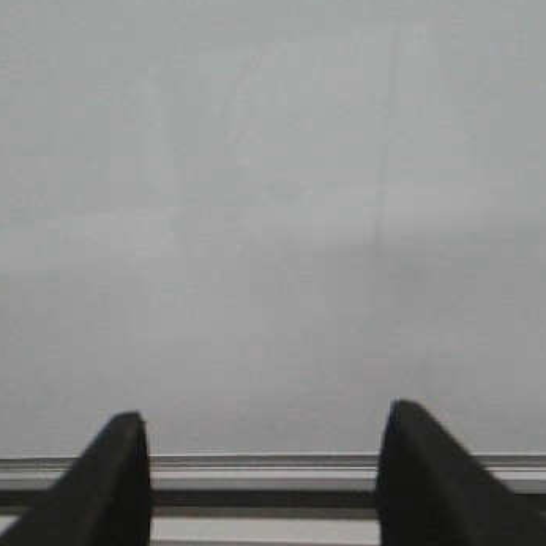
How far must you still advance to be level with the whiteboard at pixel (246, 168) (centimeters)? Answer in JSON. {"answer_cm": 17.8}
I need to line up with the whiteboard. How far sideways (centimeters)? Answer in JSON. Use signs: + is right. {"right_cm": -0.6}
Give the vertical distance between the gripper's pointing direction and the whiteboard in the hand-mounted camera view. In centimeters, please. Answer in JSON. Positive means up. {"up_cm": 0.1}
